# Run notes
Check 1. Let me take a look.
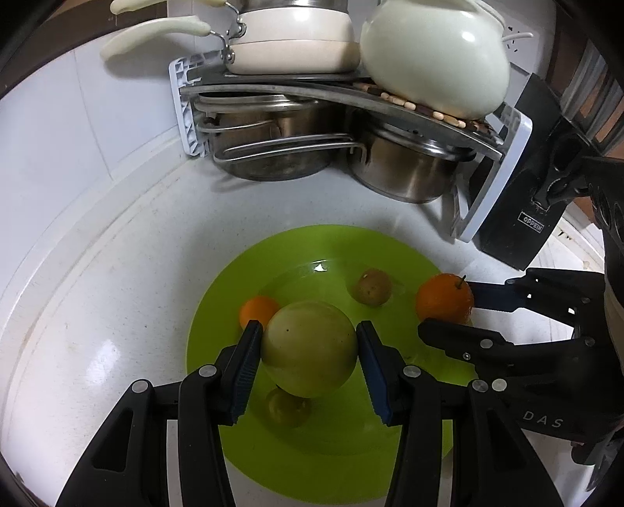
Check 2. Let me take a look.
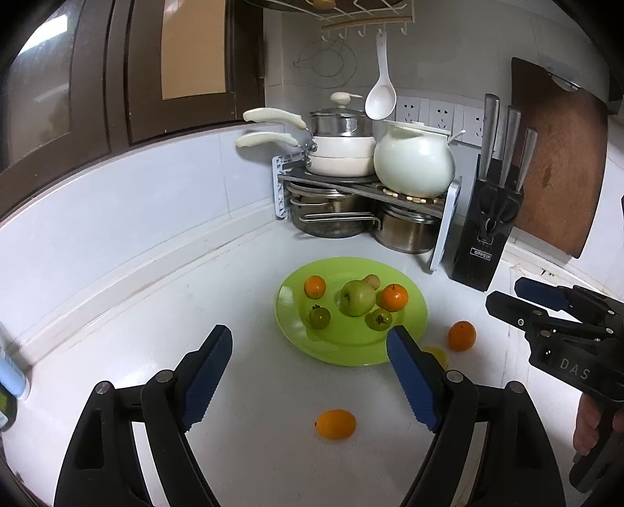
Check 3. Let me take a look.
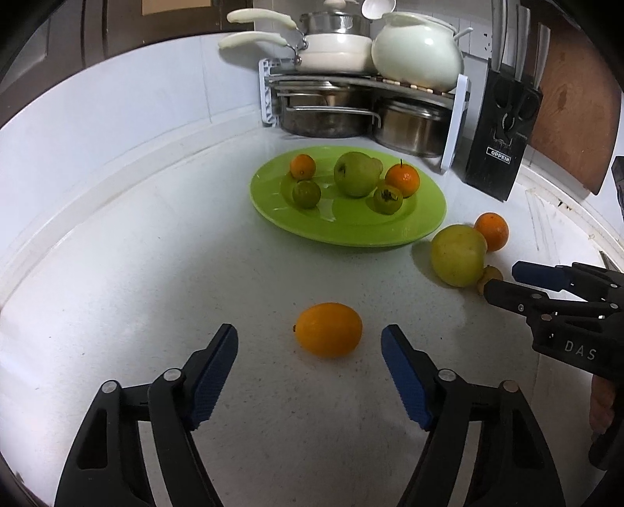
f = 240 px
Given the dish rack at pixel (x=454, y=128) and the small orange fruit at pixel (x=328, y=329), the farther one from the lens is the dish rack.
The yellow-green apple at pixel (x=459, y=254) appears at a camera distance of 149 mm.
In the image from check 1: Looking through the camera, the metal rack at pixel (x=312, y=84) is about 186 mm away.
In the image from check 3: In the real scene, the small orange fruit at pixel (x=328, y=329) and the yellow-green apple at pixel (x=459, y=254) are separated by 108 mm, point to point.
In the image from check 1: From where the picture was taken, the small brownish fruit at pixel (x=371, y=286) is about 175 mm away.
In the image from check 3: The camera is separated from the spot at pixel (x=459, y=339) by 143 mm.
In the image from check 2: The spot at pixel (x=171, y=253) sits 418 mm from the camera.
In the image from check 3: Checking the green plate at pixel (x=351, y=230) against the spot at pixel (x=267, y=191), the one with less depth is the green plate at pixel (x=351, y=230).
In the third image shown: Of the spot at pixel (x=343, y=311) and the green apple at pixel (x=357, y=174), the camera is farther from the green apple at pixel (x=357, y=174).
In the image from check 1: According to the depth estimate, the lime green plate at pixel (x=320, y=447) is 121 mm from the camera.
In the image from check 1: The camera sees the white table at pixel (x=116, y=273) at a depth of 197 mm.
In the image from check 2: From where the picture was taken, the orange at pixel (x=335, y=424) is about 187 mm away.
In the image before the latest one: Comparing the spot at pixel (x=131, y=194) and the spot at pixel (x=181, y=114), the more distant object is the spot at pixel (x=181, y=114).
